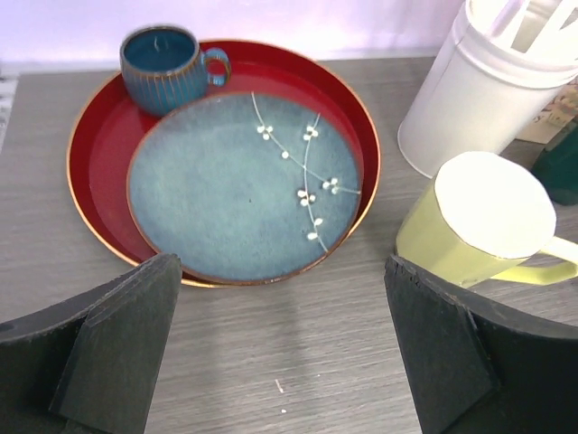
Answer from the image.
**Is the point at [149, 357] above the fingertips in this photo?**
No.

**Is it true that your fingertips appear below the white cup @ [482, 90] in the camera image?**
Yes.

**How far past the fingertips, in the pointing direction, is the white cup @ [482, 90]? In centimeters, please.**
Looks like 17.5 centimeters.

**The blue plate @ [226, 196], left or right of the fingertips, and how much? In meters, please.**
0.055 meters to the left, approximately.

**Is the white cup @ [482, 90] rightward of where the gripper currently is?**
Yes.

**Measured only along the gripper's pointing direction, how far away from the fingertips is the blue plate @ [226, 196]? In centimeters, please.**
The blue plate @ [226, 196]: 14.7 centimeters.

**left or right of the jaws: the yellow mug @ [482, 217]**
Pretty sure it's right.

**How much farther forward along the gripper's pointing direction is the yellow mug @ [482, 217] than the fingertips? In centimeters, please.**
6.7 centimeters more.

